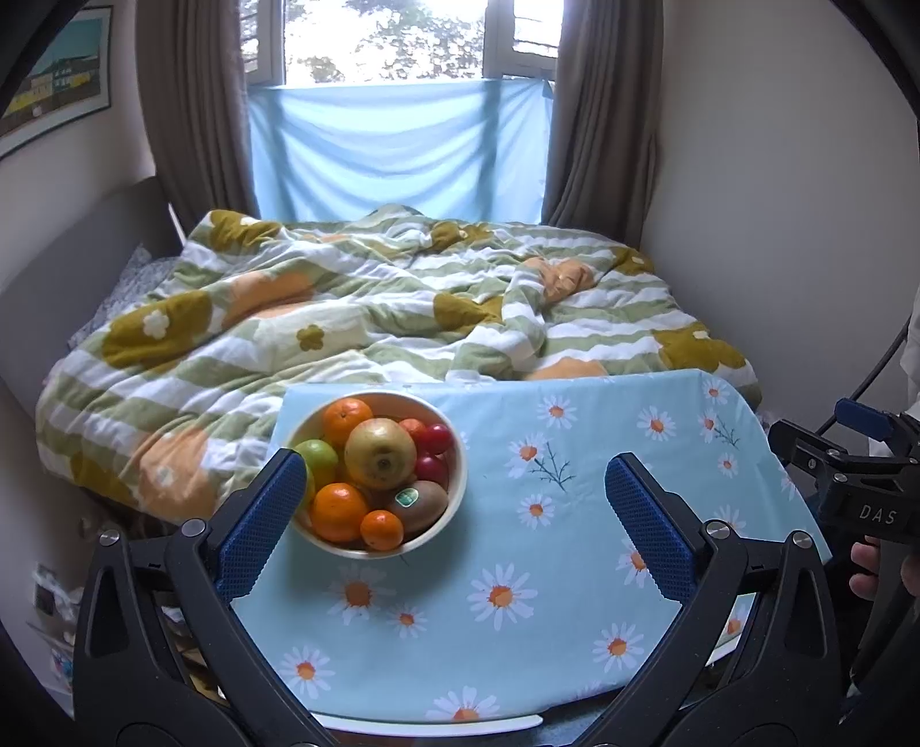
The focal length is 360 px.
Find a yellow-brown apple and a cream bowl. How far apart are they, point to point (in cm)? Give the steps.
Yellow-brown apple: pixel (380, 451), depth ≈ 30.3 cm
Cream bowl: pixel (456, 493), depth ≈ 31.7 cm
Difference across the image ≈ 8.2 cm
Depth difference = 31.7 - 30.3 = 1.4 cm
Distance = √(difference across the image² + depth difference²) = √(8.2² + 1.4²) = 8.3 cm
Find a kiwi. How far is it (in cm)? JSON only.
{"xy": [419, 506], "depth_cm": 29.8}
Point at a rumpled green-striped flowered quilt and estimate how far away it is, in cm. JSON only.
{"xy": [374, 310], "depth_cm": 81.7}
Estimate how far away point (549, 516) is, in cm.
33.2
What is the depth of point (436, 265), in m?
1.081
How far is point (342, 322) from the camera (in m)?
0.785
